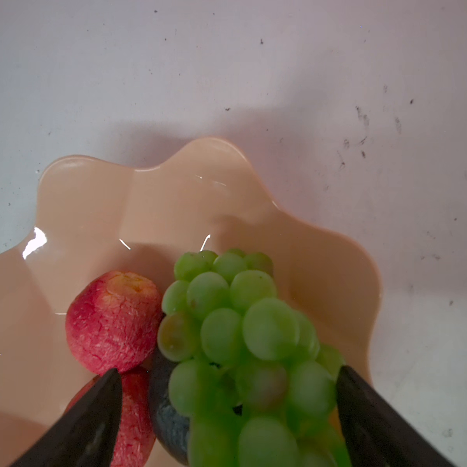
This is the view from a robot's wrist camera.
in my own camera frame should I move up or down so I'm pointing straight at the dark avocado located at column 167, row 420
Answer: down
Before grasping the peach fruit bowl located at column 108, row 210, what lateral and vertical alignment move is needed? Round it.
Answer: 3 inches to the left, 1 inch up
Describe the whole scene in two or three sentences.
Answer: A peach-coloured bowl with a wavy rim sits on a pale surface marked with small dark specks. Inside it are green grapes, two round red fruits and a dark, rough-skinned item partly hidden by the grapes. Two black gripper fingers reach in from the bottom edge.
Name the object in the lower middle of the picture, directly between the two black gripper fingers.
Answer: It is a bunch of green grapes.
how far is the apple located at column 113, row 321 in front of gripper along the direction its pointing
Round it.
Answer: 2 inches
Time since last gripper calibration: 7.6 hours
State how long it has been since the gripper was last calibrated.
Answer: It has been 7.6 hours since the gripper was last calibrated.
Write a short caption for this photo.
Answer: Gripper reaching into a fruit bowl
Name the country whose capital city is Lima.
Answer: Lima is the capital of Peru.
